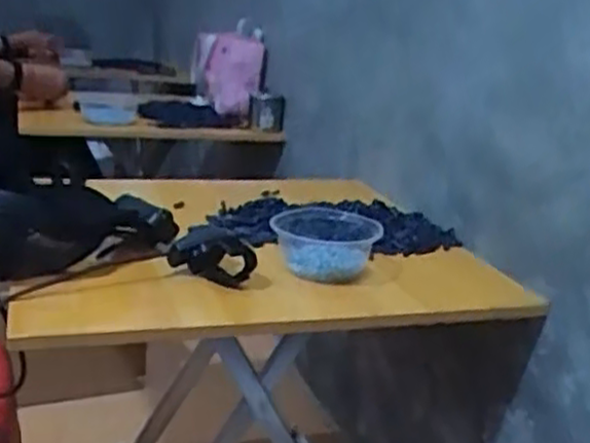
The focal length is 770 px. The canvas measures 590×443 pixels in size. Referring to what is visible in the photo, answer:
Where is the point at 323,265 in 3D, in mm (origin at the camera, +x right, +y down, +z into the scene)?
(34, 53, 931)

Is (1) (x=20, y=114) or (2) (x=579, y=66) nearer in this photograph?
(2) (x=579, y=66)

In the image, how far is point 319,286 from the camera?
926mm

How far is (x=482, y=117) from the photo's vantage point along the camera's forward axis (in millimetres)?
1187

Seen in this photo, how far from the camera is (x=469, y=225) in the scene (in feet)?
3.837

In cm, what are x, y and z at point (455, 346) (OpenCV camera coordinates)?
(26.5, 20.7, 126.5)

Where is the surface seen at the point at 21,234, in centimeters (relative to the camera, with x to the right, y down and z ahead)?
(-29.9, 1.5, 85.9)

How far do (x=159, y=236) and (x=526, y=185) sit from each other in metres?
0.487

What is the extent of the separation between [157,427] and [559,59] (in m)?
0.828

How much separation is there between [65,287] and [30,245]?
0.230 ft

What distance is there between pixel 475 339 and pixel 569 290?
0.376 m

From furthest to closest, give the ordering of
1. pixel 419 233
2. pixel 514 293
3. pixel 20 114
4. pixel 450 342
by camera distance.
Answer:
1. pixel 20 114
2. pixel 450 342
3. pixel 419 233
4. pixel 514 293

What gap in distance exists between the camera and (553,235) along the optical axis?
37.52 inches

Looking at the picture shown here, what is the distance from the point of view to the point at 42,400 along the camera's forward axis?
5.104 ft

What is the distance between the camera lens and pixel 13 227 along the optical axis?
84.9 cm

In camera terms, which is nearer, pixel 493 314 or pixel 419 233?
pixel 493 314

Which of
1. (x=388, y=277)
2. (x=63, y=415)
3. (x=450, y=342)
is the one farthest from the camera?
(x=63, y=415)

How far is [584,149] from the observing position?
0.907 metres

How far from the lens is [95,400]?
5.138 feet

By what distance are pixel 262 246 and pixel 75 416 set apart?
2.411ft

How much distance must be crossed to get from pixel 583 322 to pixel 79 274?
565 millimetres

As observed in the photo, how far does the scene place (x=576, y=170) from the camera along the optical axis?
3.009 feet

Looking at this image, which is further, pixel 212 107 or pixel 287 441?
pixel 212 107
